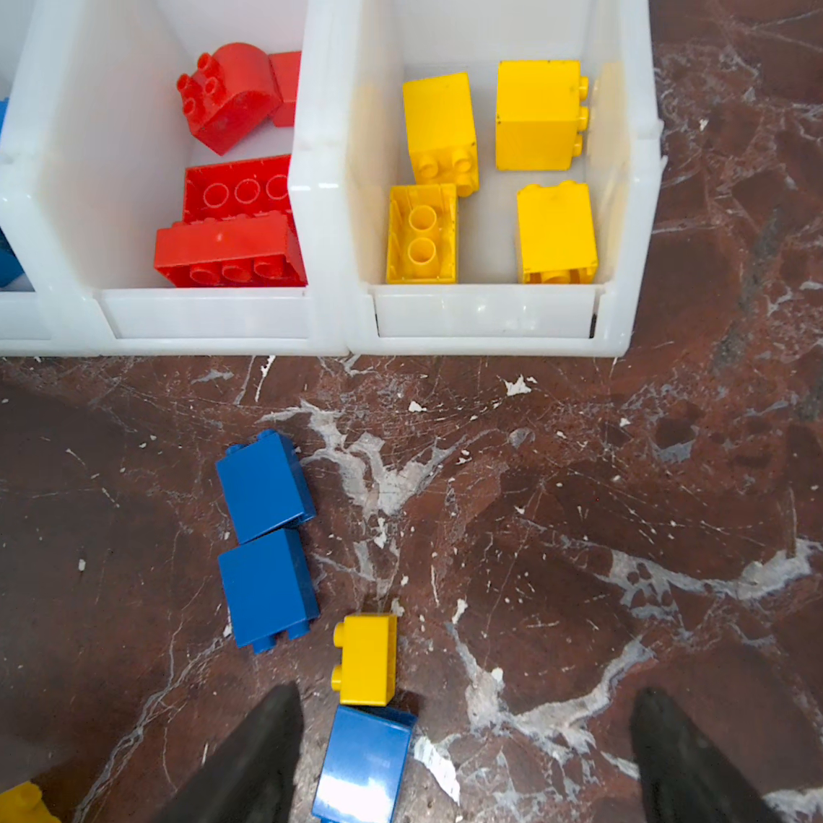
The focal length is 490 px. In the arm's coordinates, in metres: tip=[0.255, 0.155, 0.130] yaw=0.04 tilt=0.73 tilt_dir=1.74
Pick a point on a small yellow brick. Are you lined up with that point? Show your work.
Small yellow brick: at (364, 658)
Spot straight below the gripper: (487, 627)
Gap right in the image ~ -0.049 m
Gap up in the image ~ -0.010 m
Image right, in the arm's axes = (cos(yaw), sin(yaw)) = (cos(0.04), sin(0.04)) = (0.999, 0.040)
Image up, in the arm's axes = (-sin(yaw), cos(yaw)) = (-0.040, 0.999)
Move = gap right * image right + gap up * image up = -0.049 * (0.999, 0.040) + (-0.010) * (-0.040, 0.999) = (-0.049, -0.012) m
New position = tip + move = (0.255, 0.155) + (-0.049, -0.012) = (0.206, 0.143) m
Length of the move = sqrt((-0.049)**2 + (-0.012)**2) = 0.050 m
Lined up (within 0.02 m)? 0.050 >= 0.02, so no
